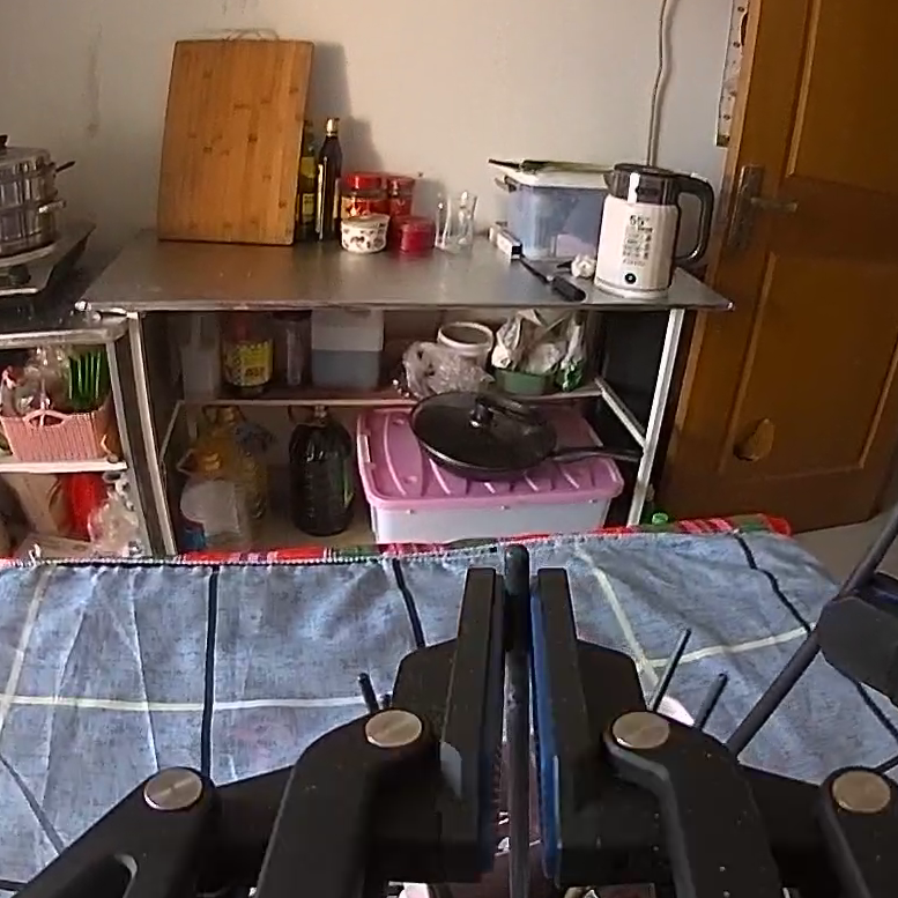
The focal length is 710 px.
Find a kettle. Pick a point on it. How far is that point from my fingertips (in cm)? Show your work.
Where the fingertips would meet: pixel (520, 590), depth: about 13.1 cm
Kettle: pixel (642, 208), depth: about 123.9 cm
Forward = object depth - fingertip depth = 123.9 - 13.1 = 110.8 cm
Right of the fingertips: about 21.7 cm
Down from the fingertips: about -39.0 cm
Total distance = sqrt(forward^2 + right^2 + down^2) = sqrt(110.8^2 + 21.7^2 + (-39.0)^2) = 119.5 cm
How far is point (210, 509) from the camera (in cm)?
144.9
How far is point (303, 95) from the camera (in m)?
1.33
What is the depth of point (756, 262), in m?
1.46
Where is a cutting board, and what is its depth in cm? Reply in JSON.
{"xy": [237, 94], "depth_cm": 130.2}
